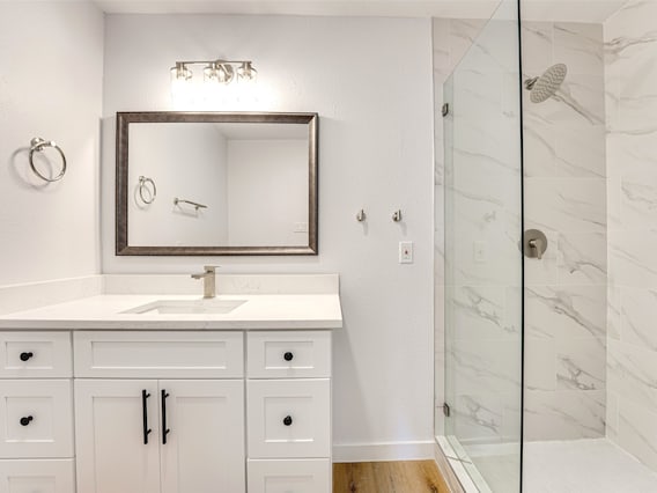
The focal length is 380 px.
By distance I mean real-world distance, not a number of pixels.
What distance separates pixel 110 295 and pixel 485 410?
68.7 inches

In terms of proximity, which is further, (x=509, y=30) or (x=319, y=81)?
(x=319, y=81)

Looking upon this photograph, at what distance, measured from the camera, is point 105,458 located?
4.40 feet

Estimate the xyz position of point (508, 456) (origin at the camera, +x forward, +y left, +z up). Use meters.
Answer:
(1.15, -0.55, -0.64)

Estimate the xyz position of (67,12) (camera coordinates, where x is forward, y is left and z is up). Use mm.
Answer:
(1702, 1133, 1019)

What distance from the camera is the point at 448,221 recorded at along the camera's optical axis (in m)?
1.80

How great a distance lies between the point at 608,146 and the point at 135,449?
2444 millimetres

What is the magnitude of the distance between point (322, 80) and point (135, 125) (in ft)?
3.12

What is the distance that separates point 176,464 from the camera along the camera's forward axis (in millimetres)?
1343

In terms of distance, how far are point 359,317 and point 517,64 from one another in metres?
1.28

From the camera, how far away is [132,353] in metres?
1.34

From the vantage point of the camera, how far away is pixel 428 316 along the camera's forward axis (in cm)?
190

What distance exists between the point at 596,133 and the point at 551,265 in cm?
70

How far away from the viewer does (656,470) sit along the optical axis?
1.63 m

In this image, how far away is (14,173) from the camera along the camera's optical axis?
4.79 feet

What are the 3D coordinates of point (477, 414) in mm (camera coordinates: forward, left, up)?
(1458, -578, -653)

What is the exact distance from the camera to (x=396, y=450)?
1.87 m

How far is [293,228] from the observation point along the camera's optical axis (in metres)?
1.89

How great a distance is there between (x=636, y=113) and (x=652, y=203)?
1.40 ft

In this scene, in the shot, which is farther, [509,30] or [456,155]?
[456,155]
